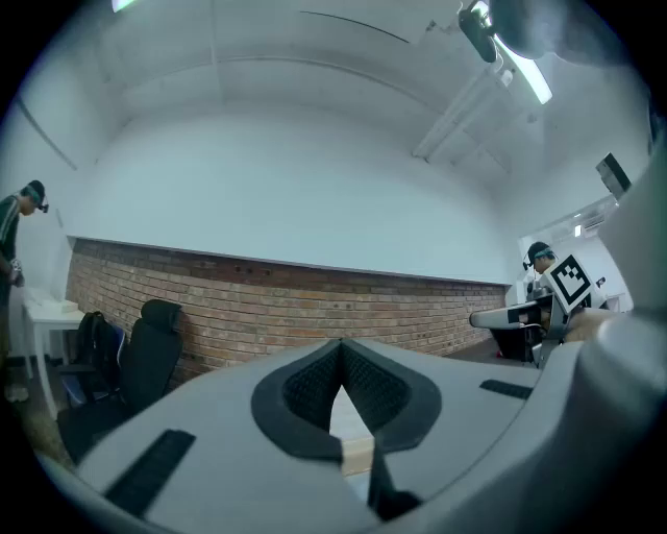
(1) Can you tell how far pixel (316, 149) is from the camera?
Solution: 108.4 cm, roughly.
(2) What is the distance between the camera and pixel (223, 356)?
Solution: 74.5 cm or so.
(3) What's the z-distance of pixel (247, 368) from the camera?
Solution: Looks like 6.6 cm.
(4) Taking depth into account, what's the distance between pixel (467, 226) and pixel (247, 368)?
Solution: My estimate is 209.1 cm.
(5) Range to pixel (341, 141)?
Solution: Pixel (341, 141) sits about 118.5 cm away.
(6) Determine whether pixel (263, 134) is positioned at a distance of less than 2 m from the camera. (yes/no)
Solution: yes
